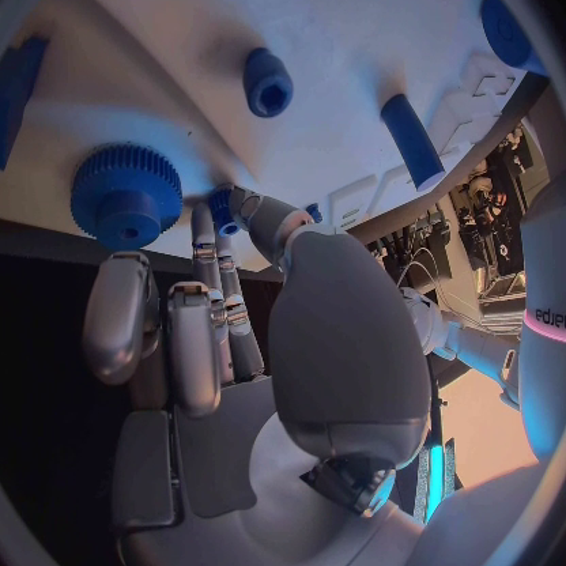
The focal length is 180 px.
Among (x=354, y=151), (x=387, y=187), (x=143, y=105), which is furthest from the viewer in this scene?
(x=387, y=187)

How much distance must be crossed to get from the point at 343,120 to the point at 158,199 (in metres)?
0.103

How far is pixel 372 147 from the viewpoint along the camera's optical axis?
0.114 metres

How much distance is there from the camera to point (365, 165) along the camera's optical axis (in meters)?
0.138

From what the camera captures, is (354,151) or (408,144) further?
(354,151)

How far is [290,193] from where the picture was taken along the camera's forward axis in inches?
5.76

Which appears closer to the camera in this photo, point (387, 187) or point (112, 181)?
point (112, 181)

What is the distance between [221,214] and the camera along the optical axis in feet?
0.346

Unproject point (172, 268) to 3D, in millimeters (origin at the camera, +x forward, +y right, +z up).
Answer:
(209, -143, 14)

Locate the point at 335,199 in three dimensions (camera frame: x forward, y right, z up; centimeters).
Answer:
(17.4, 5.4, 6.7)

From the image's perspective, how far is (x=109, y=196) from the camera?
55 mm

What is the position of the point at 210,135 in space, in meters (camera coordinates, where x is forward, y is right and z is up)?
(0.070, -0.033, 0.055)

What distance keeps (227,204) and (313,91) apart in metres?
0.069

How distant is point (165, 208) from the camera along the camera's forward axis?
0.271 ft

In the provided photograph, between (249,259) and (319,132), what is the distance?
0.200 meters

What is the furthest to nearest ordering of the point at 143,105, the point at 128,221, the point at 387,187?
1. the point at 387,187
2. the point at 128,221
3. the point at 143,105

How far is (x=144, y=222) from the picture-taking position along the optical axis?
0.230ft

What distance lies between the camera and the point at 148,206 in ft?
0.225

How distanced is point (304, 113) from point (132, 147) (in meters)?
0.078

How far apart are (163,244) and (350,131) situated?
0.518ft

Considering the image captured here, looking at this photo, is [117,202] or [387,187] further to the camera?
[387,187]

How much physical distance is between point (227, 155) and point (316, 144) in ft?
0.171

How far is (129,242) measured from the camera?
0.254 feet
